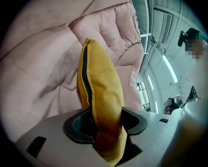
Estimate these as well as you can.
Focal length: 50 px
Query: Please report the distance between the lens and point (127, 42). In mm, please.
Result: 322 mm
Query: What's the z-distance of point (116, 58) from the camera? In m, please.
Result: 0.358 m
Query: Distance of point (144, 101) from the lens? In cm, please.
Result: 467.0 cm
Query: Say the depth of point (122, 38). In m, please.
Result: 0.290 m
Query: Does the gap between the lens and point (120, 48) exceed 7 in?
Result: Yes
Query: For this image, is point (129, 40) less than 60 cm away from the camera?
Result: Yes
